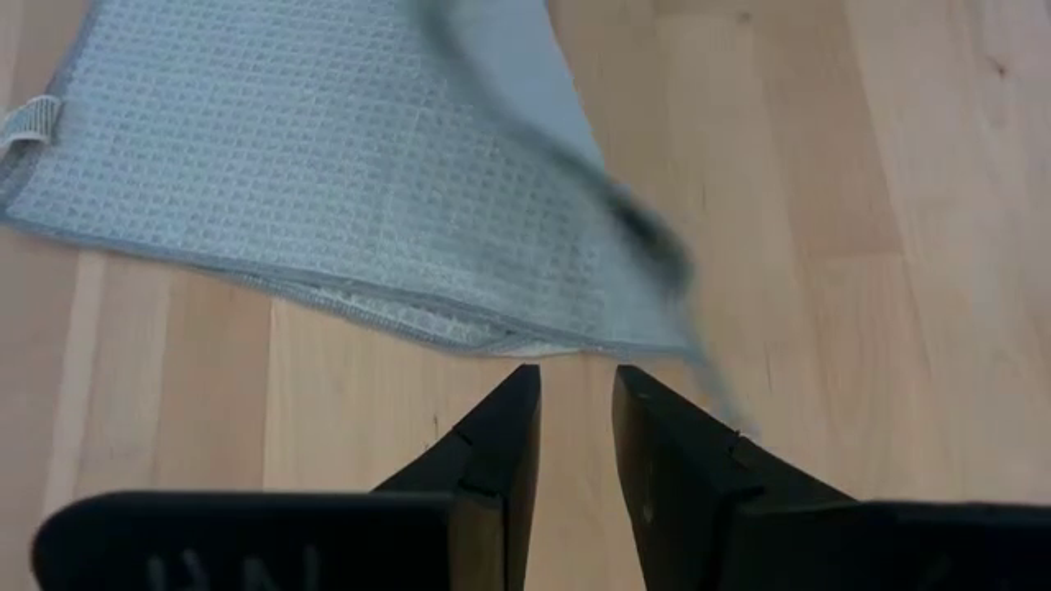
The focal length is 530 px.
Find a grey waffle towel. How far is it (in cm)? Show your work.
Position in the image: (275, 155)
Edges: (59, 72), (632, 232)
Size in the image = √((632 − 59)² + (232 − 72)²) = 595 px
Real size ≈ 30.3 cm
Depth = focal length × real size / size in the image = 530 × 30.3 / 595 = 27.0 cm
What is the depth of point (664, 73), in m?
0.259
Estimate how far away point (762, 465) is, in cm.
6.5
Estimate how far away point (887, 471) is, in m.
0.213
